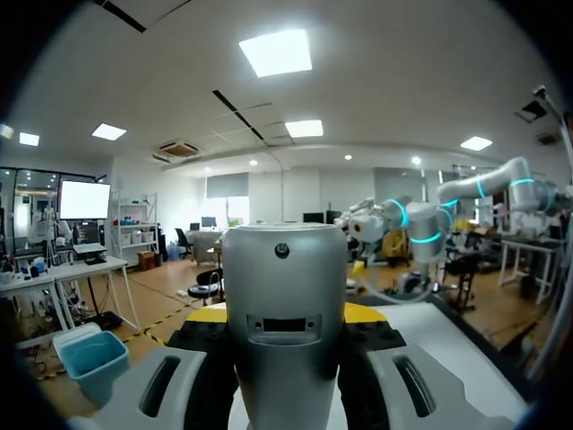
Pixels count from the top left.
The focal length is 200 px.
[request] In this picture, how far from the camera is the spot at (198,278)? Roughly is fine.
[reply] 58 in.
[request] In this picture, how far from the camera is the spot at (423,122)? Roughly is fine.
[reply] 92 in.
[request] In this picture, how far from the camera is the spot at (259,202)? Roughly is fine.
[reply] 197 in.
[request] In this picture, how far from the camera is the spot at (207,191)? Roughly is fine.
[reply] 209 in.
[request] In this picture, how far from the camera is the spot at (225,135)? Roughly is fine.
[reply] 130 in.
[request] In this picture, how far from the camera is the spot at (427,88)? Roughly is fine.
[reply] 60 in.
